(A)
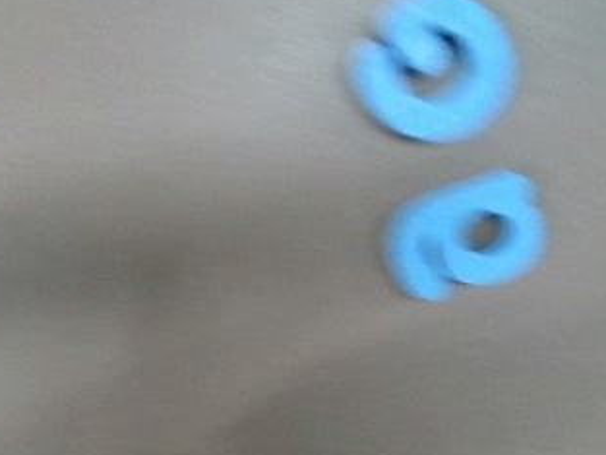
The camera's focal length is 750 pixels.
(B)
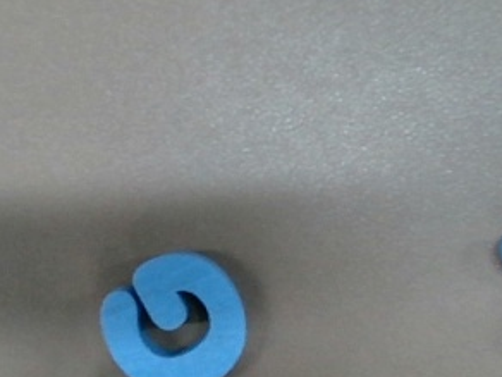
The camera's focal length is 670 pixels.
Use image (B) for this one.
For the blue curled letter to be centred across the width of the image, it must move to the right.
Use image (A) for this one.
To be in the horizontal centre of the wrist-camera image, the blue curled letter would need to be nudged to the left.
